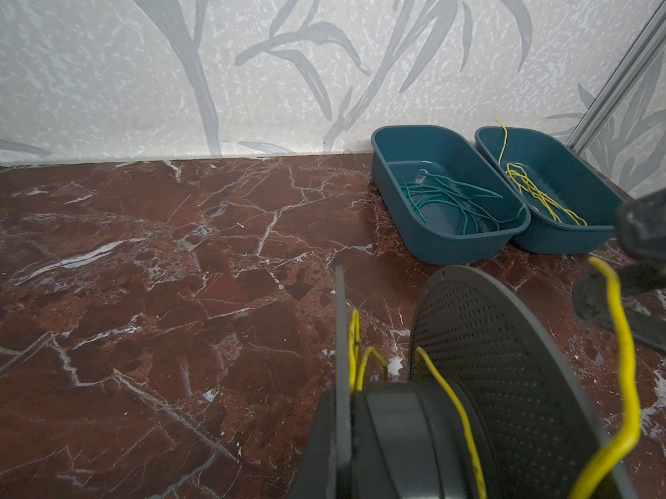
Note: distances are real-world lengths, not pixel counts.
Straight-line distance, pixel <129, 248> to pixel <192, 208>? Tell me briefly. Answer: Close to 4 inches.
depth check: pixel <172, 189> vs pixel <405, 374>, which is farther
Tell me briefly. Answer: Looks like pixel <172, 189>.
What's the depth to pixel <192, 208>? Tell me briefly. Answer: Approximately 16 inches.
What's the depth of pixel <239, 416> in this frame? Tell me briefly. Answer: The depth is 10 inches.
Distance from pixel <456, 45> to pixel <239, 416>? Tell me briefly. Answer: About 23 inches.
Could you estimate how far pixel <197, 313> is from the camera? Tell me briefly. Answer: That's 12 inches.
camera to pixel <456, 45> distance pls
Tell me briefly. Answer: Roughly 19 inches.
